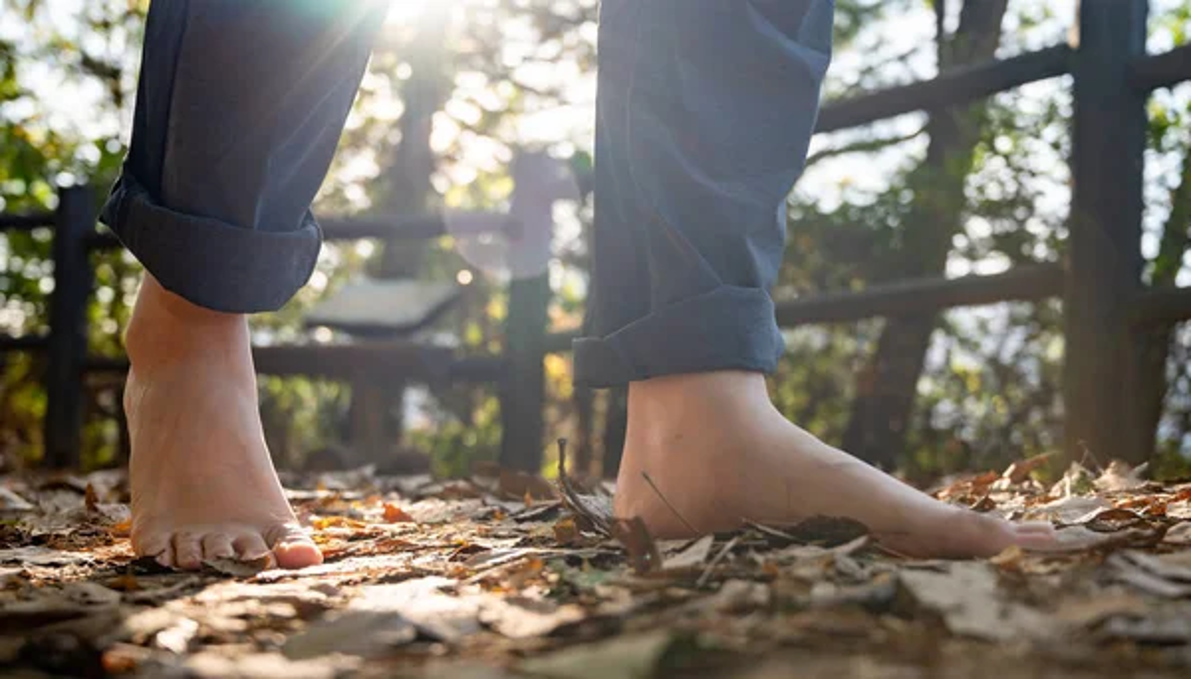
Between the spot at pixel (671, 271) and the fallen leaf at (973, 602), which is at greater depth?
The spot at pixel (671, 271), it's more distant.
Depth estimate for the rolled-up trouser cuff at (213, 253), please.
It's 1.045 meters away.
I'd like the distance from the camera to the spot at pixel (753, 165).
1.011 meters.
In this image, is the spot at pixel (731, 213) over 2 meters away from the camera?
no
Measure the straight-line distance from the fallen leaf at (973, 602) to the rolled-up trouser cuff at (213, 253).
Roughly 0.527 meters in a straight line.
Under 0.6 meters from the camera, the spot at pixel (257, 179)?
no
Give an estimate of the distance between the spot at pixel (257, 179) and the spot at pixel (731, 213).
I get 0.299 meters.
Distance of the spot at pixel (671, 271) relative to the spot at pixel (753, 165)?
roughly 0.084 meters
